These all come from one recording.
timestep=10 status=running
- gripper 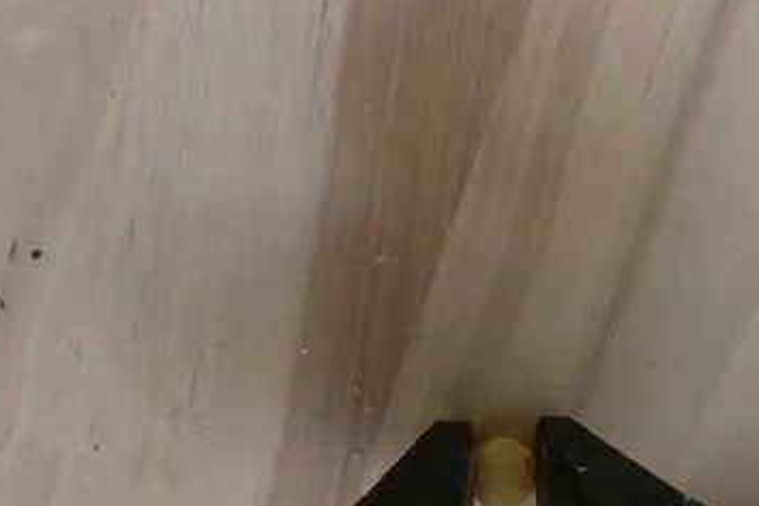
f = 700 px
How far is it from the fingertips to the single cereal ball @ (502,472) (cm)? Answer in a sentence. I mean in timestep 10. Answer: It measures 0.8 cm.
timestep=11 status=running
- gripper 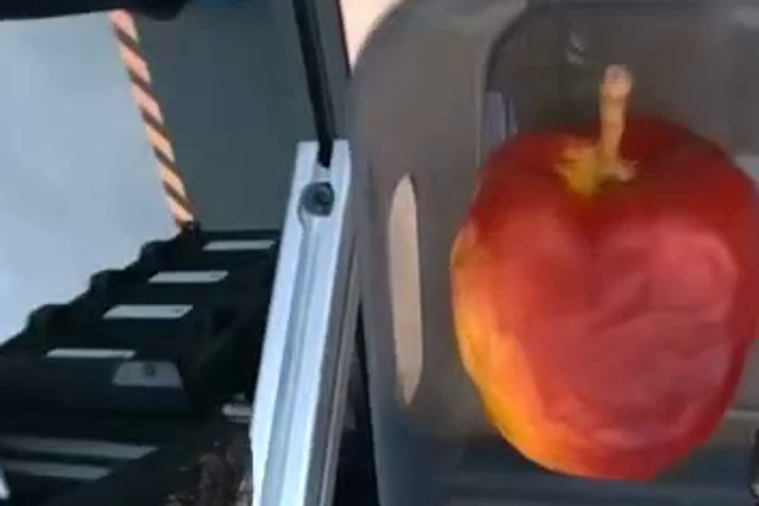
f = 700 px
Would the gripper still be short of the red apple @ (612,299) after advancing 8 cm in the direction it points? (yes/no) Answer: No.
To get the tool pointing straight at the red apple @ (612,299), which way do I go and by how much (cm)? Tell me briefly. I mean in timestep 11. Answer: 2.2 cm to the right and 1.2 cm up.
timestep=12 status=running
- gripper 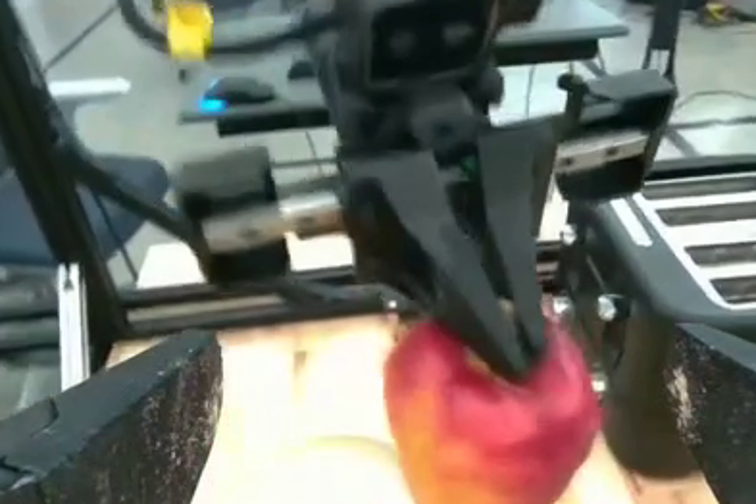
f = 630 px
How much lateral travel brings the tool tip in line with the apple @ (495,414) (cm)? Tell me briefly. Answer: 2.1 cm to the right or so.
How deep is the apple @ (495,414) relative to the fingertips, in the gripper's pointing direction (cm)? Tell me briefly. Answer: The apple @ (495,414): 6.2 cm.
